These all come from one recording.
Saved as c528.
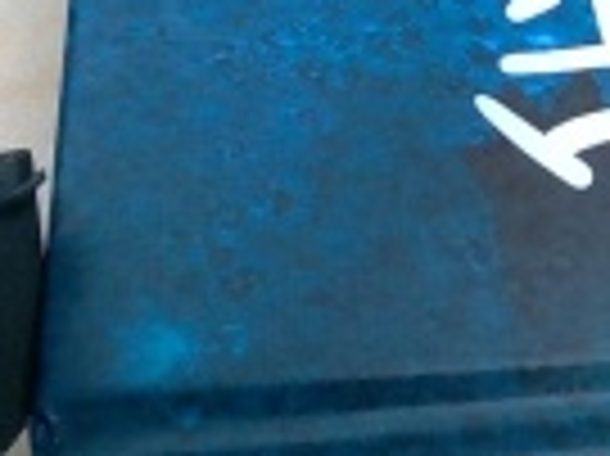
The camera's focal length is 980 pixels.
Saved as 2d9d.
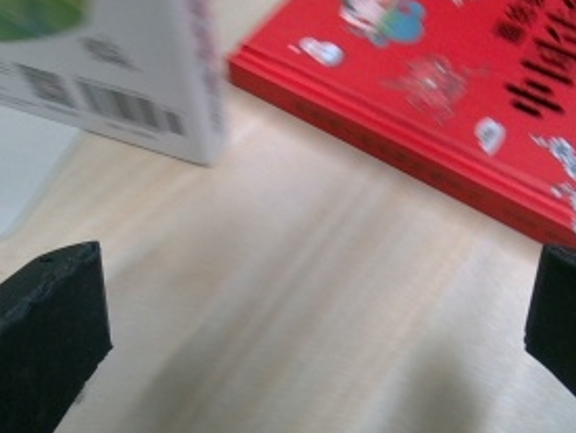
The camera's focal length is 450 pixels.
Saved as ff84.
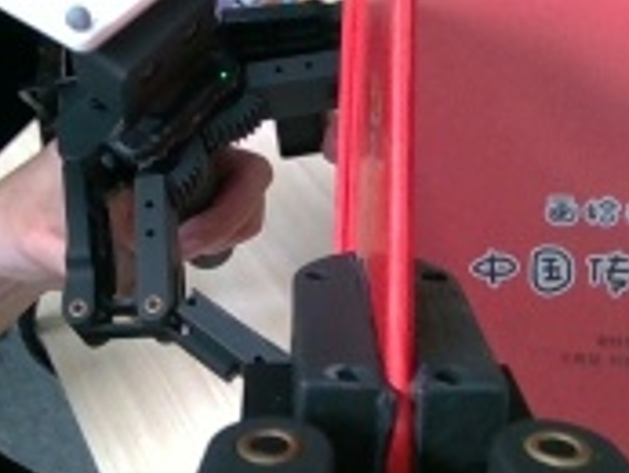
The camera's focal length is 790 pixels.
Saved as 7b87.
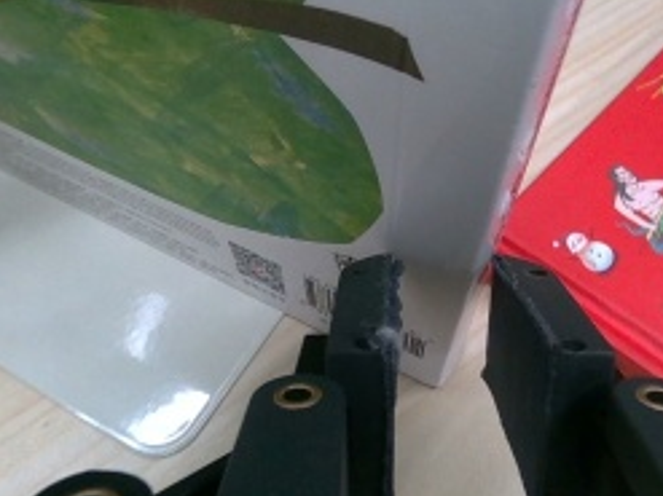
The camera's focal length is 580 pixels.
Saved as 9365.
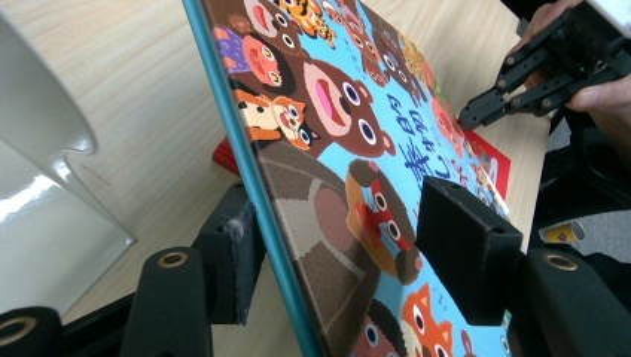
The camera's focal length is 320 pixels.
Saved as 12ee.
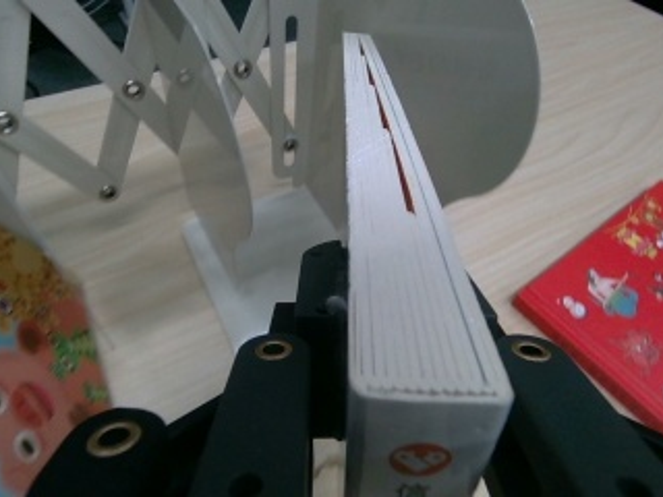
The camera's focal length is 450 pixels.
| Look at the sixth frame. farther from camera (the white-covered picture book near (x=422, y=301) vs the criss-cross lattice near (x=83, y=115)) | The criss-cross lattice |
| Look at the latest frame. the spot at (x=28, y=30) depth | 16.5 centimeters |
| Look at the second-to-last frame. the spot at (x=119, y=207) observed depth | 18.8 centimeters |
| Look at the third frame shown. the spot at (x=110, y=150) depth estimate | 25.1 centimeters |
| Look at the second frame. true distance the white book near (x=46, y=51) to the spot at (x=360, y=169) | 9.4 centimeters |
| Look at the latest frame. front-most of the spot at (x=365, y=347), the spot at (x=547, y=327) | The spot at (x=365, y=347) |
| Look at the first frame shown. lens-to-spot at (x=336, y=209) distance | 8.9 centimeters |
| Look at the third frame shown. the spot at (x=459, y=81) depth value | 21.9 centimeters |
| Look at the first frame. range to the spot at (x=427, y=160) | 9.1 centimeters |
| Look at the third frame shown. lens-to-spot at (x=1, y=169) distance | 55.0 centimeters |
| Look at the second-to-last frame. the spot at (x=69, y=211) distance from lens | 17.7 centimeters |
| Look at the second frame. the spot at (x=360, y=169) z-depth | 14.1 centimeters |
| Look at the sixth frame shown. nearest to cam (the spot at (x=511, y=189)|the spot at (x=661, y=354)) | The spot at (x=661, y=354) |
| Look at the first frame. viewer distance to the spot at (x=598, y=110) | 9.3 centimeters |
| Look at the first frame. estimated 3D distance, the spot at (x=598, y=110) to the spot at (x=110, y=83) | 4.7 centimeters |
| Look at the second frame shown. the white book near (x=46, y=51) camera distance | 11.8 centimeters |
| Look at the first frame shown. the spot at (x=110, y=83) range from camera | 9.4 centimeters |
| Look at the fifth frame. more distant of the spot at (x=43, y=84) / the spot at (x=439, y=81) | The spot at (x=439, y=81) |
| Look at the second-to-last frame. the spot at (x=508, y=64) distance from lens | 28.6 centimeters |
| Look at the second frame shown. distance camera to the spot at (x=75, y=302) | 7.4 centimeters |
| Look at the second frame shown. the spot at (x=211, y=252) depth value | 12.7 centimeters |
